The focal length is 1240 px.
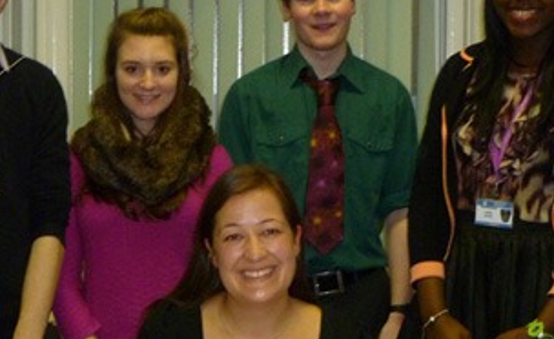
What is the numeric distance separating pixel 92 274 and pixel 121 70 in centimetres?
51

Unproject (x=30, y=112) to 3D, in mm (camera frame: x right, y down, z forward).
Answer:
(-563, -131, 2825)

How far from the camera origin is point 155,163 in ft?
9.92

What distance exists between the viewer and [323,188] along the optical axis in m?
3.16

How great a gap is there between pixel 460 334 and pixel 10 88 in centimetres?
116

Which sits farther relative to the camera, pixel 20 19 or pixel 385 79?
pixel 20 19

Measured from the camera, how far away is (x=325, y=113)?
10.5 feet

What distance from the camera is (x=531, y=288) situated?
279 centimetres

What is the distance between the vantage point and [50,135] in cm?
286

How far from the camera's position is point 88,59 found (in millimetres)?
4281

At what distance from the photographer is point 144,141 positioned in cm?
307

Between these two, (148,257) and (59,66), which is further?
(59,66)

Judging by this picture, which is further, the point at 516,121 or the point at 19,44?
the point at 19,44

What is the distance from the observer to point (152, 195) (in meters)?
3.00

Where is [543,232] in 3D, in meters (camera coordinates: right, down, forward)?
(0.59, 0.14, 2.79)

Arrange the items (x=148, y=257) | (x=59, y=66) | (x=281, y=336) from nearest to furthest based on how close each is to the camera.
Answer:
(x=281, y=336)
(x=148, y=257)
(x=59, y=66)

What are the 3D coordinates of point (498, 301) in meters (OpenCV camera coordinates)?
(0.50, 0.30, 2.82)

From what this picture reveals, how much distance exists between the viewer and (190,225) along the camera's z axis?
3036 mm

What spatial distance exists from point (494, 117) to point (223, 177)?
0.71 meters

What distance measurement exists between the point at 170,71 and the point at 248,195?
2.33 ft

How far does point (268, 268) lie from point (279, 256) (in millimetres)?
34

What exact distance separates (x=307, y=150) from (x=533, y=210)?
0.64m

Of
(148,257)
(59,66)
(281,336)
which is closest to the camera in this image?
(281,336)
